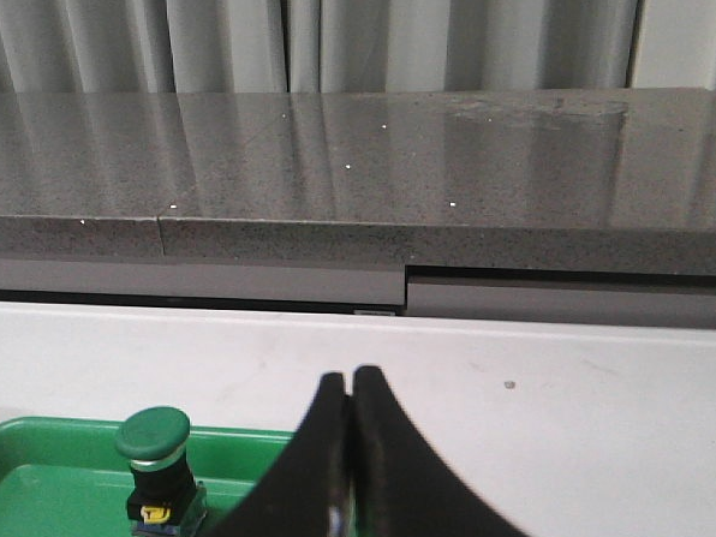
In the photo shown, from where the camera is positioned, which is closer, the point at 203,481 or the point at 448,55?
the point at 203,481

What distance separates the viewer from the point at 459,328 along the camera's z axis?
532mm

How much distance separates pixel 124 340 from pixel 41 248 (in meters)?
0.13

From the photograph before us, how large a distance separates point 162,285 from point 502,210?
1.089 feet

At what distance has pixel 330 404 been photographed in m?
0.10

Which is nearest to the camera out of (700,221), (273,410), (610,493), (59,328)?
(610,493)

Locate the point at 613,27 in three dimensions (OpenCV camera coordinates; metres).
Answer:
(0.397, -0.376, 0.927)

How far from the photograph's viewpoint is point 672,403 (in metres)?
0.44

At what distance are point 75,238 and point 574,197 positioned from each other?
46.4 cm

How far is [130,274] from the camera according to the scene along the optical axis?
1.894 feet

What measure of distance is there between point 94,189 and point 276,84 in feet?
1.52

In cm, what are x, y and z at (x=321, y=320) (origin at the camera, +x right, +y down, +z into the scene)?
(-3.4, 4.8, 55.1)

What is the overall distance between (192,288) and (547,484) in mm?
364

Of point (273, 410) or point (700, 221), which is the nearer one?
point (273, 410)

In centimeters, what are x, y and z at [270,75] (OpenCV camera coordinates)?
(-14.5, -32.2, 97.8)

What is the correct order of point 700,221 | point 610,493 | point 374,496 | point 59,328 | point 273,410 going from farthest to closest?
1. point 59,328
2. point 700,221
3. point 273,410
4. point 610,493
5. point 374,496

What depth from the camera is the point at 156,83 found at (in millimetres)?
1014

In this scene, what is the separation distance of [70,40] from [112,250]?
0.66 metres

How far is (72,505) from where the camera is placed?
0.37m

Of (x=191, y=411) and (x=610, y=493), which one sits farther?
(x=191, y=411)

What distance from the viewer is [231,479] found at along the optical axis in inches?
15.08

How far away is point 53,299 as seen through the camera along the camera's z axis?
0.60m

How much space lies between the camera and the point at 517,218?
0.51 metres
